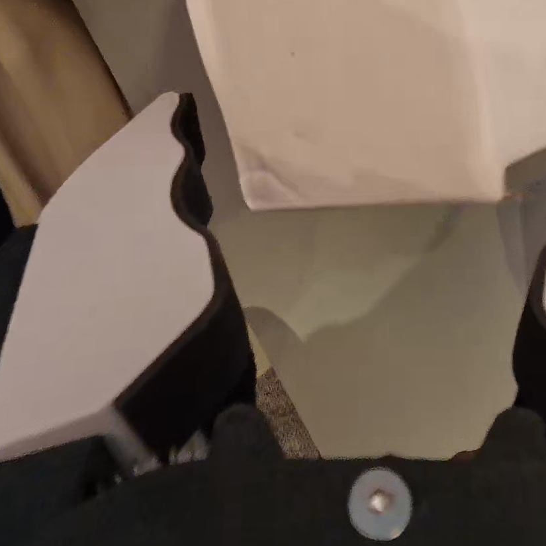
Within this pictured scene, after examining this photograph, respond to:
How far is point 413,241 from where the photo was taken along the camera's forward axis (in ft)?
0.690

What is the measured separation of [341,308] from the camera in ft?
0.764

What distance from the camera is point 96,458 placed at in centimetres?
6.8

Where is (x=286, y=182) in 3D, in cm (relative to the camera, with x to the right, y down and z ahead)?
(0.3, -1.9, 11.1)

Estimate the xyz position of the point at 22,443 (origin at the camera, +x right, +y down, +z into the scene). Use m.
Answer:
(-0.025, 0.016, 0.070)

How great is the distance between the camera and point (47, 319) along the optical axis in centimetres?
8.0

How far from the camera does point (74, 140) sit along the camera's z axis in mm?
269

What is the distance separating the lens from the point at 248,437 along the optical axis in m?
0.065

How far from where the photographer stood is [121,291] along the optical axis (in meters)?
0.082

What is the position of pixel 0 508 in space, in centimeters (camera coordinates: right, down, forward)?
(-2.5, 2.1, 6.5)

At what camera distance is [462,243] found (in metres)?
0.203

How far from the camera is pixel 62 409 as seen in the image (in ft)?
0.234
